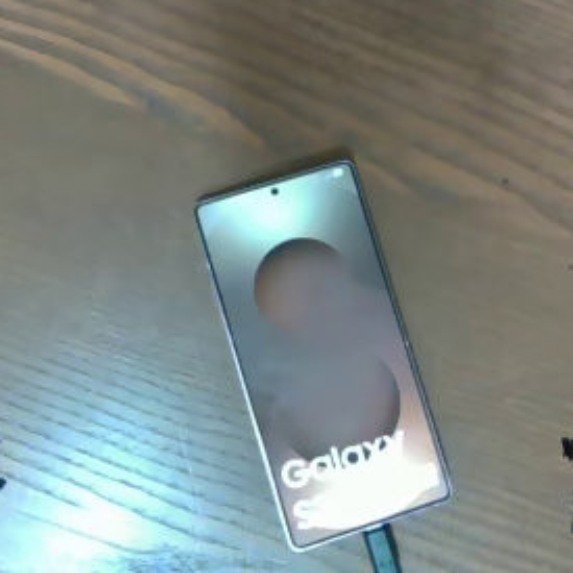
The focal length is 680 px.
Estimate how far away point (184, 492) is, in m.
0.306
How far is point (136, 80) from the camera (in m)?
0.324
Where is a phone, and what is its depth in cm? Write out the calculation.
Position in the image: (321, 351)
Edges: (272, 180), (373, 526)
Apparent size = √((373 - 272)² + (526 - 180)²) = 360 px
Actual size ≈ 16.3 cm
Depth = focal length × actual size / apparent size = 680 × 16.3 / 360 = 30.8 cm
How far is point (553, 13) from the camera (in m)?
0.349
